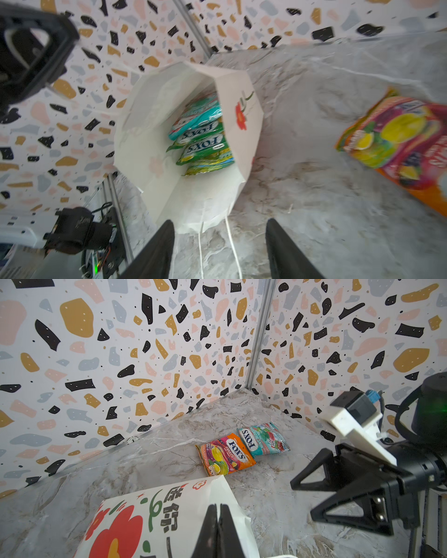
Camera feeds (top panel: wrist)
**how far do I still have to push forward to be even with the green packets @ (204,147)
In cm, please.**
~21.5 cm

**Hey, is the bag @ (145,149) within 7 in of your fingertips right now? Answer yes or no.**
No

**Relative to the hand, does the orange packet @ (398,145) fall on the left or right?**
Right

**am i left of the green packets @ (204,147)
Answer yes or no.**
No

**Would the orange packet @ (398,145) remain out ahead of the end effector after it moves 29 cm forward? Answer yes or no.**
No

